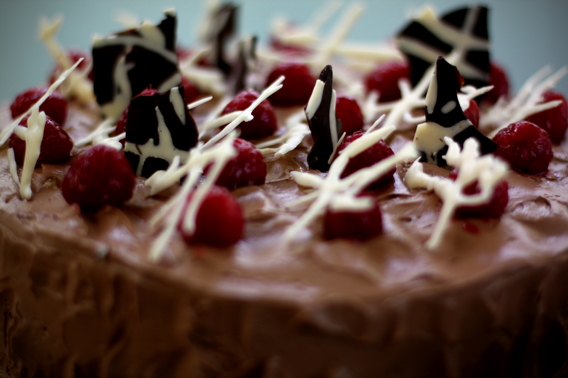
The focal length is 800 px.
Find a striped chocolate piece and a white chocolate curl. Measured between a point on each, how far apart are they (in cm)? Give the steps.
Striped chocolate piece: pixel (445, 116), depth ~ 24.0 cm
White chocolate curl: pixel (464, 178), depth ~ 20.5 cm
Difference across the image ~ 1.9 cm
Depth difference = 24.0 - 20.5 = 3.5 cm
Total distance = sqrt(difference across the image**2 + depth difference**2) = sqrt(1.9**2 + 3.5**2) = 4.0 cm
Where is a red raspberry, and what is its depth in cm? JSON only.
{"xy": [99, 179], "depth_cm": 21.4}
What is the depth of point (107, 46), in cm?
26.8
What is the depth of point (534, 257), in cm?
20.3
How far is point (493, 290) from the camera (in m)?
0.20
